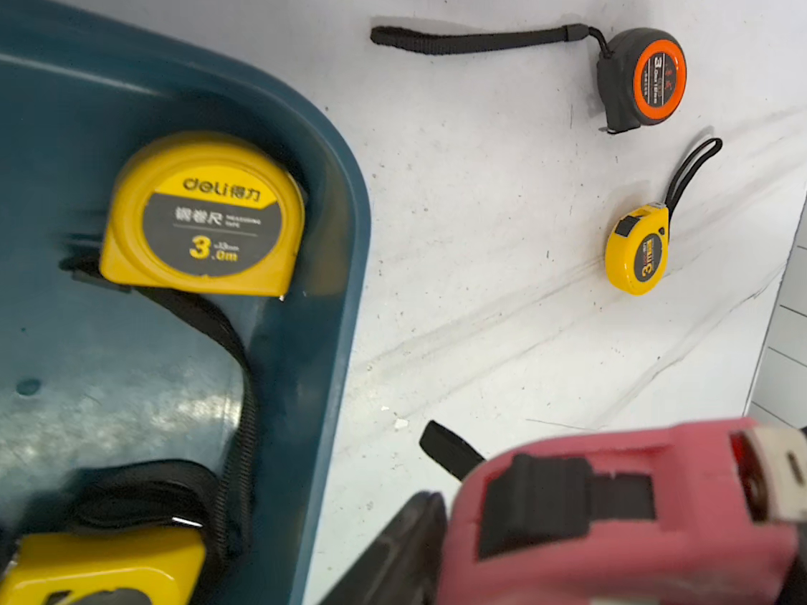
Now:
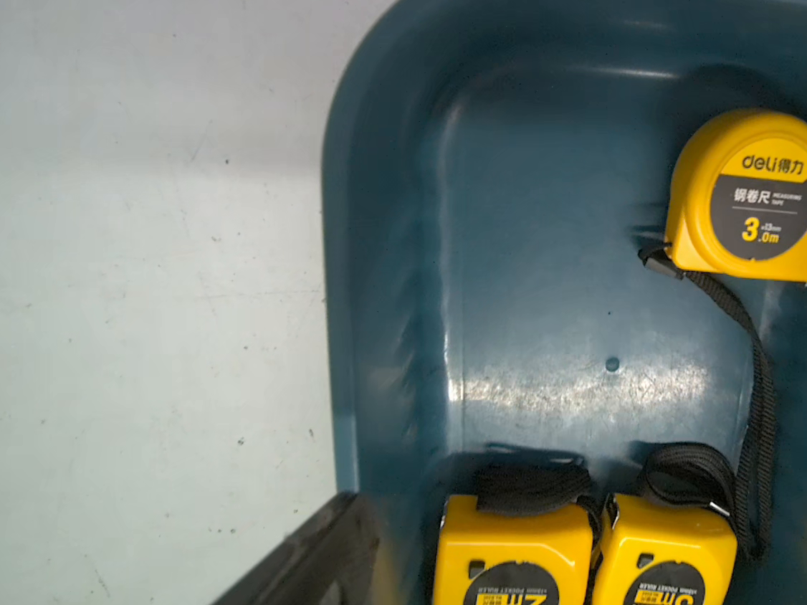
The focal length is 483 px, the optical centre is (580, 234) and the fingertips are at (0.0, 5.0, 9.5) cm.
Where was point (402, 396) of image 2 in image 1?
out of view
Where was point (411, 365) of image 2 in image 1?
out of view
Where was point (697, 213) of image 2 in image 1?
[128, 229]
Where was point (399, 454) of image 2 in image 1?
out of view
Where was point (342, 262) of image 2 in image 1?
out of view
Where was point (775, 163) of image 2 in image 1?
[225, 188]
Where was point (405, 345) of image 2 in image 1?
out of view
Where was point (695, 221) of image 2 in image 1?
[126, 236]
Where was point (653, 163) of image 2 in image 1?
[99, 170]
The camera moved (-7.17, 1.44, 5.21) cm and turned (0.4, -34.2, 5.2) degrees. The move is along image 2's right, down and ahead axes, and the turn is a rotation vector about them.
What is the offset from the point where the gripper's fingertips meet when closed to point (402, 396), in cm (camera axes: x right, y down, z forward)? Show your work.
Match in image 1: out of view, so can't triangulate
Depth by eye ≈ 15.2 cm
Right of the camera ≈ -5.6 cm
Down from the camera ≈ 4.8 cm
From the fingertips = (right, down, depth) - fingertips = (-5.6, 4.8, 15.2) - (0.0, 5.0, 9.5) = (-5.6, -0.2, 5.7) cm
Between the fingers? no
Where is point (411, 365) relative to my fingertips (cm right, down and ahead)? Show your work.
Match in image 1: out of view, so can't triangulate
Depth by eye ≈ 16.1 cm
Right of the camera ≈ -5.7 cm
Down from the camera ≈ 4.1 cm
From the fingertips = (right, down, depth) - fingertips = (-5.7, 4.1, 16.1) - (0.0, 5.0, 9.5) = (-5.7, -0.9, 6.6) cm
Between the fingers? no
